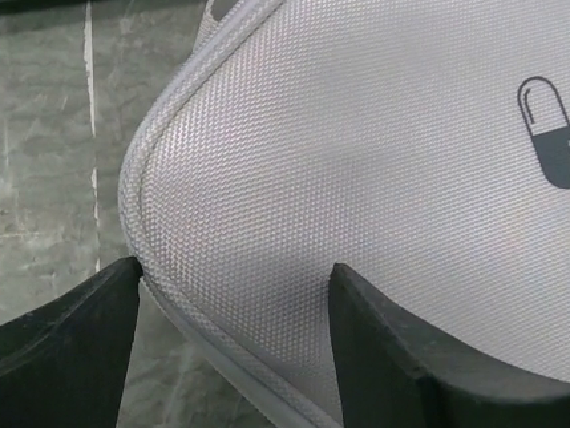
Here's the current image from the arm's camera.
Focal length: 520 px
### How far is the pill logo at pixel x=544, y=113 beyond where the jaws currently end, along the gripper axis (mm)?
Still 76 millimeters.

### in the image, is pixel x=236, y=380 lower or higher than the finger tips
In the image, pixel x=236, y=380 appears lower than the finger tips.

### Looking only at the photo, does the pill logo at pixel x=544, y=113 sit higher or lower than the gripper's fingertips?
In the photo, the pill logo at pixel x=544, y=113 appears higher than the gripper's fingertips.

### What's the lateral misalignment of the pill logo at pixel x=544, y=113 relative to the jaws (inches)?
Something like 4.6 inches to the right.

